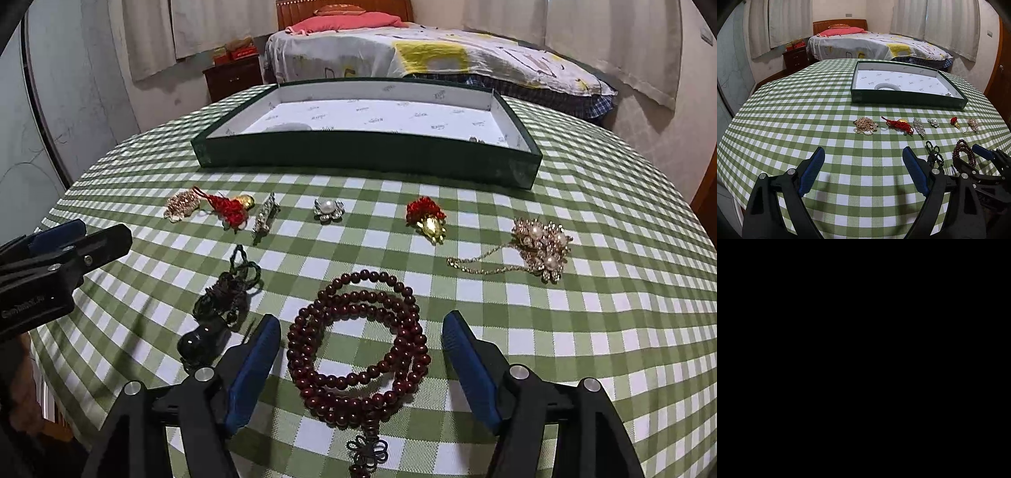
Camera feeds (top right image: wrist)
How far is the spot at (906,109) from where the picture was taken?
0.234 meters

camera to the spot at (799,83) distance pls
0.331 meters

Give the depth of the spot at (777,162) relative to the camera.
0.137 meters

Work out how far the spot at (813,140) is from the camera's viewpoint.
0.176 meters

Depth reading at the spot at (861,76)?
0.347 meters

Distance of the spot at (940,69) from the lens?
1.133 meters

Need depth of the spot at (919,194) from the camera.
0.113 meters

